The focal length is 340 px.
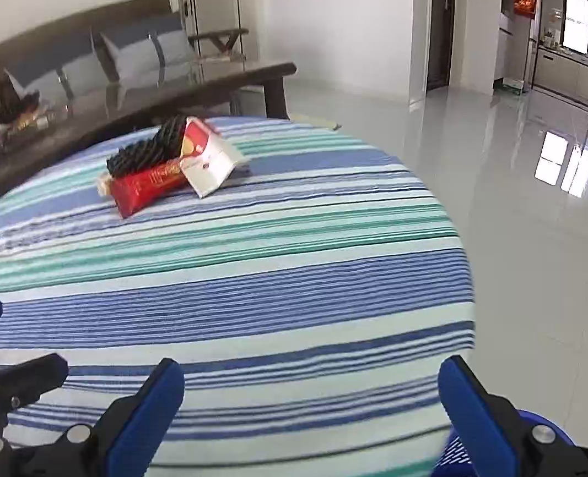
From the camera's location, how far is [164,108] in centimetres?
64.7

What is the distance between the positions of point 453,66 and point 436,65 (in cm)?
40.2

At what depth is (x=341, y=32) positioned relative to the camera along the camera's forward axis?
228.1 centimetres

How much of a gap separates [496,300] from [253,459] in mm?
856

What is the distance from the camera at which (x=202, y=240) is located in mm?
267

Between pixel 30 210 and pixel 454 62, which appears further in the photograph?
pixel 454 62

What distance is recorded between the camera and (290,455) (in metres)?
0.128

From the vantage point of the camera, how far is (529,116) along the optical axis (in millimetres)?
2430

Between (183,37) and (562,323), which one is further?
(183,37)

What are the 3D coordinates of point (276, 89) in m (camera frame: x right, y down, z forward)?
(-0.051, -0.426, 0.903)

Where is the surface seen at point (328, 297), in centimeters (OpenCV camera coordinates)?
(2.2, 3.7, 20.8)

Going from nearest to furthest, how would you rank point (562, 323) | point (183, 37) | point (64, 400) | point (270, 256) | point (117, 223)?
point (64, 400) → point (270, 256) → point (117, 223) → point (562, 323) → point (183, 37)

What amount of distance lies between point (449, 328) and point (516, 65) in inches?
178.20

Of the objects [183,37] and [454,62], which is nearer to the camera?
[183,37]

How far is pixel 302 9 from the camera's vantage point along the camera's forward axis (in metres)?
2.361

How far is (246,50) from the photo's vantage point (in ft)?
9.579

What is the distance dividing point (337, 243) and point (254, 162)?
18.1 centimetres

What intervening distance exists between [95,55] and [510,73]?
4264 millimetres

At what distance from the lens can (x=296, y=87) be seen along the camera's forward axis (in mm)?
2707

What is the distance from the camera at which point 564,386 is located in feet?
1.761

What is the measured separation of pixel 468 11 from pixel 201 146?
3.611 metres

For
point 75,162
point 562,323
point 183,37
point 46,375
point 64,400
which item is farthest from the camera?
point 183,37

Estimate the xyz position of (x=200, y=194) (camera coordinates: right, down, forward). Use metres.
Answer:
(-0.091, -0.044, 0.320)
